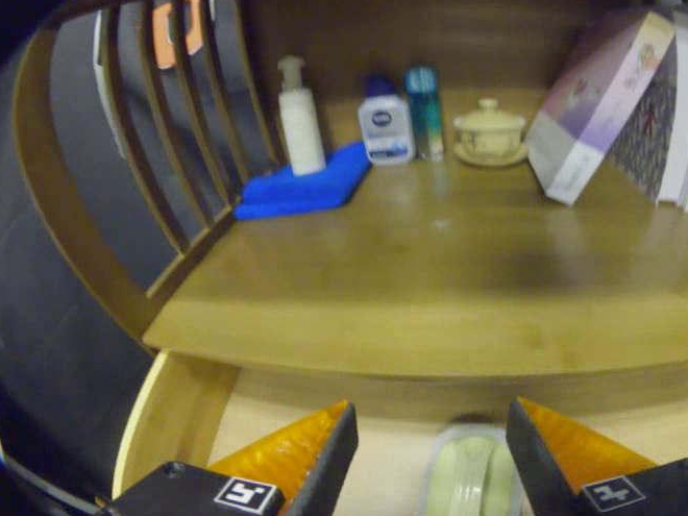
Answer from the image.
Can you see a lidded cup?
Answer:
yes
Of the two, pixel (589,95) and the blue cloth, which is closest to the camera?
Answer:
Pixel (589,95), it seems.
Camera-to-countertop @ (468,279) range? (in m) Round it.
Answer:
That's 0.21 m.
